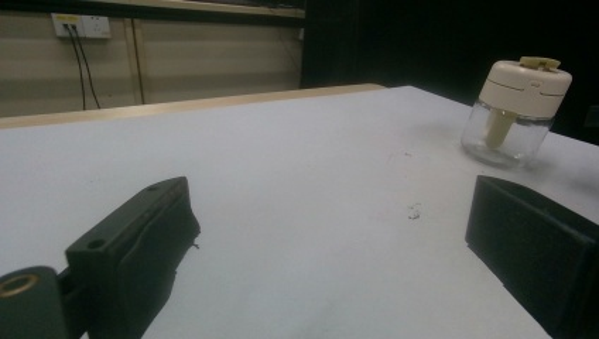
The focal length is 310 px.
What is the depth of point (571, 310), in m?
0.06
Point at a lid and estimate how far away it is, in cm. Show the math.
Location: (524, 88)
Endpoints: (517, 114), (534, 57)
Size in pixels = √((534 − 517)² + (114 − 57)²) = 59 px
Physical size ≈ 6.5 cm
Depth = focal length × physical size ÷ size in pixels = 310 × 6.5 ÷ 59 = 34.2 cm
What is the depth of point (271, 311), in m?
0.17
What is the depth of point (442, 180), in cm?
33.2
